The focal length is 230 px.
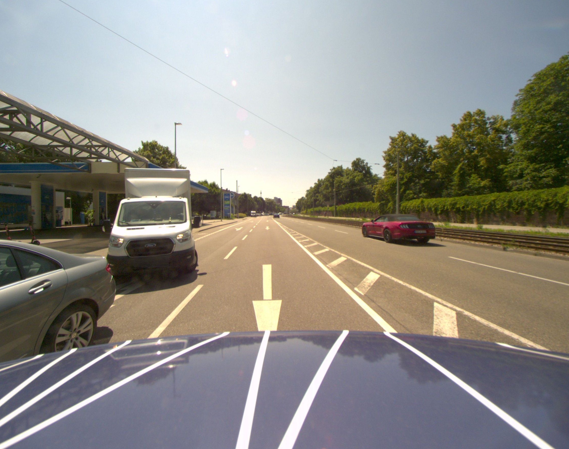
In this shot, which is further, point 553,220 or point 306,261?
point 553,220

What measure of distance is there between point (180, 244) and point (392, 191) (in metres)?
39.4

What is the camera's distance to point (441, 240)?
9120mm

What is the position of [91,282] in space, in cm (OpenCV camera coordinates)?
(-236, 71, 269)

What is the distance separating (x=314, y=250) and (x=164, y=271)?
243 inches

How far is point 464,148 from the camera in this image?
33.6 meters

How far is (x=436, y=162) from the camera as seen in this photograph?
34.6m

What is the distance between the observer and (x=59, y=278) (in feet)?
7.78

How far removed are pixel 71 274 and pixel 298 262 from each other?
6018 mm

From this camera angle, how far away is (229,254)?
9579mm

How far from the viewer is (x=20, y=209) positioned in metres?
23.4

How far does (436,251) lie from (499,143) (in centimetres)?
3230

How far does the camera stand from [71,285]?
2.45m

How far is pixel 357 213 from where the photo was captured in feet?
179

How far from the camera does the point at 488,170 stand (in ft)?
105

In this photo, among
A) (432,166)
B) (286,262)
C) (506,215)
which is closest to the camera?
(286,262)

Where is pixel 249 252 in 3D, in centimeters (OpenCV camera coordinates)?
(-157, 120, 995)

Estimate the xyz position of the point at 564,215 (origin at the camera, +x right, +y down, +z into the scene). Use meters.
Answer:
(19.94, -0.71, 18.16)

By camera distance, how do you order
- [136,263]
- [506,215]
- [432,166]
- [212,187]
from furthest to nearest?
[212,187] → [432,166] → [506,215] → [136,263]

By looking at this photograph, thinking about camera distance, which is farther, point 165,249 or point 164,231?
point 164,231

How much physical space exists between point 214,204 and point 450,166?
173 ft

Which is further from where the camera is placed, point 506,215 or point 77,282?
point 506,215

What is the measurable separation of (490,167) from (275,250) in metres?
38.4
